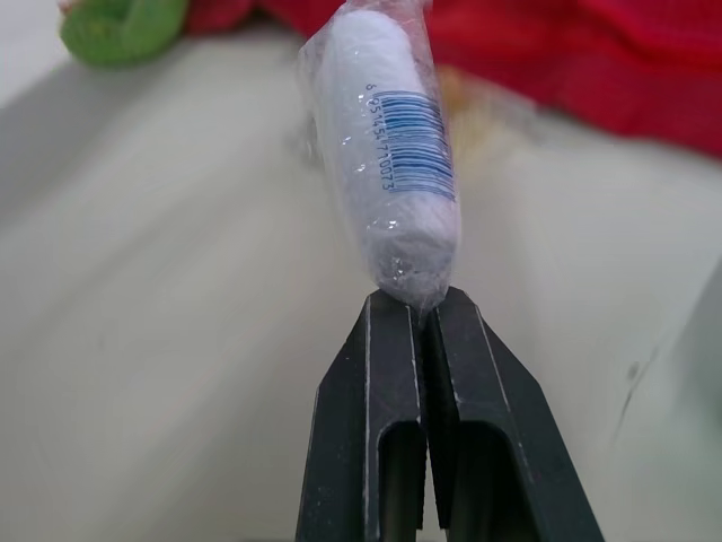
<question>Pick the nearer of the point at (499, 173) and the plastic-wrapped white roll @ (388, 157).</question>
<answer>the plastic-wrapped white roll @ (388, 157)</answer>
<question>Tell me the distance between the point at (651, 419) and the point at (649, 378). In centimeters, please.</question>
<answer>1.2 cm</answer>
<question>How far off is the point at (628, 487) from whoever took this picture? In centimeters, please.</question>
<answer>11.2 cm</answer>
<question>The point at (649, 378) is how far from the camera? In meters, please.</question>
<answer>0.125 m</answer>
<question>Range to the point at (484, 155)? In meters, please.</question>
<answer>0.181 m</answer>
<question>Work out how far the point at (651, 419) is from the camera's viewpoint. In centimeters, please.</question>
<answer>11.9 cm</answer>
